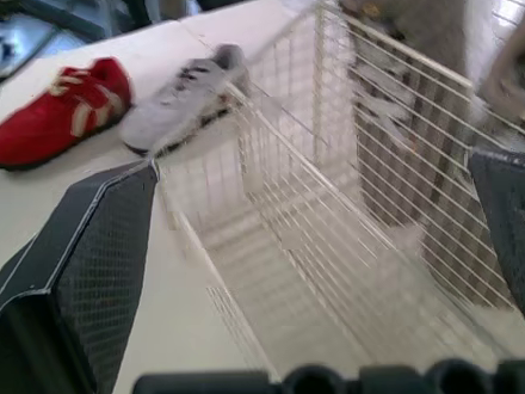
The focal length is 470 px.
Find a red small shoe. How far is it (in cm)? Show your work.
Location: (55, 114)
Endpoints: (44, 92), (73, 144)
Size in the image = √((73 - 44)² + (144 - 92)²) = 60 px
True size ≈ 6.3 cm
Depth = focal length · true size / size in the image = 470 · 6.3 / 60 = 49.4 cm
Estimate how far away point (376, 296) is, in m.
0.347
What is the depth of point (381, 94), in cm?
30.5
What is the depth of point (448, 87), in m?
0.241
